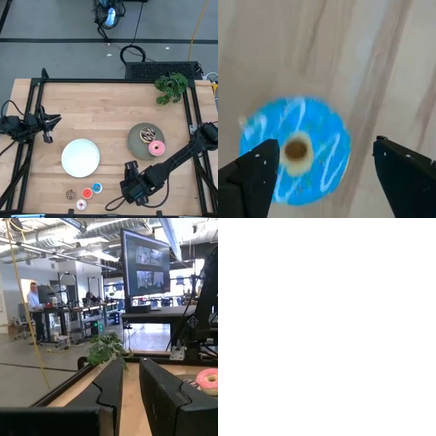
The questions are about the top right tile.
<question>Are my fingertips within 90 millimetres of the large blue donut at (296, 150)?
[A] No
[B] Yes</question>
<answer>[B] Yes</answer>
